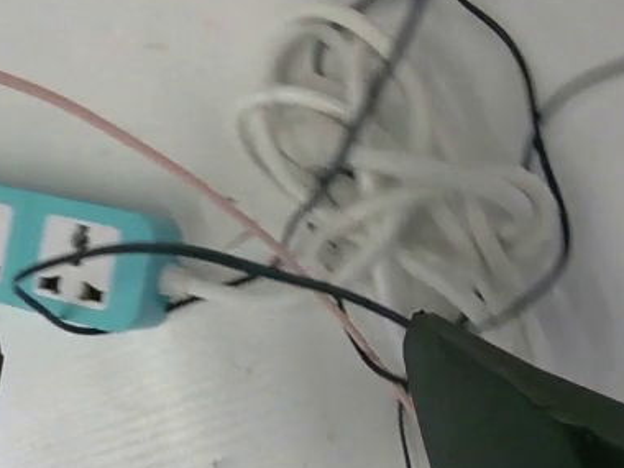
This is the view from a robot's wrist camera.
Judging by eye, pixel (217,386) is 11.8 inches from the camera.
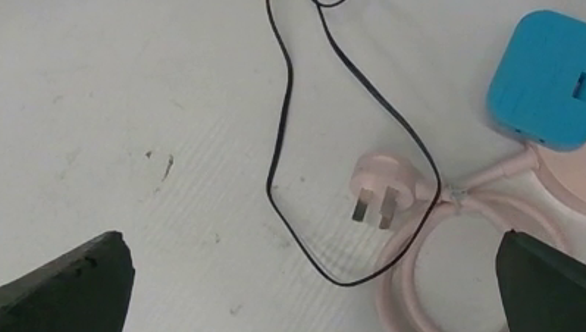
Judging by eye, pixel (552,169) is 12.8 inches from the camera.
